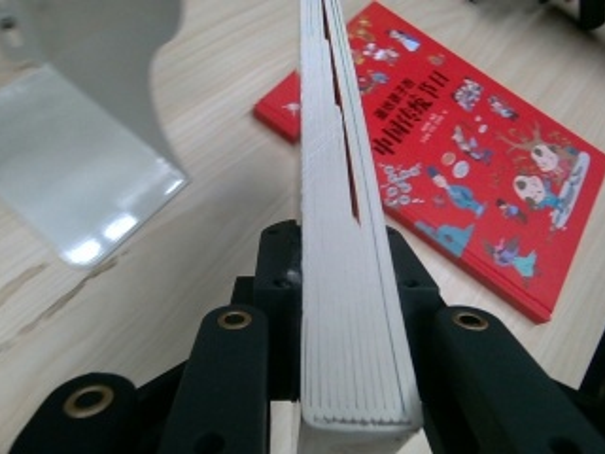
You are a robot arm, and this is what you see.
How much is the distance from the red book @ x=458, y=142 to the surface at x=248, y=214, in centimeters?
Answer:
17.3 centimeters
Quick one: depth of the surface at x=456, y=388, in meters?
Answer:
0.063 meters
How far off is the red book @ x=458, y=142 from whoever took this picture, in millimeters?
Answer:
319 millimeters
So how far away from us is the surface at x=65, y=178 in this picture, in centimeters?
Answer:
24.8 centimeters
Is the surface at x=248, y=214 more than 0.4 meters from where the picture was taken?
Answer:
no
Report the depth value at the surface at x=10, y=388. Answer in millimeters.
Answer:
197 millimeters
